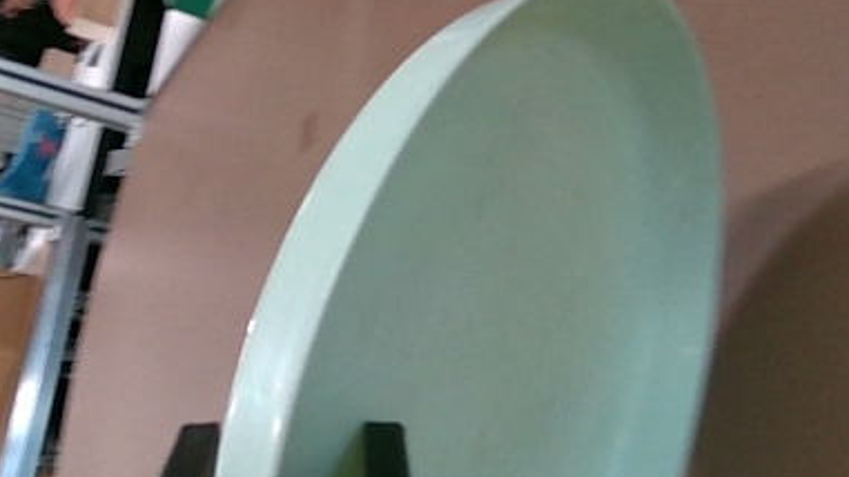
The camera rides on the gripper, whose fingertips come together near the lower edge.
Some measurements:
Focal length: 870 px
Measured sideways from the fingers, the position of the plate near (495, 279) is 4.3 centimetres to the right.
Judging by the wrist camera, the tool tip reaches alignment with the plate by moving up.
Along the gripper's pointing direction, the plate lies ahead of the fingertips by 2.5 centimetres.
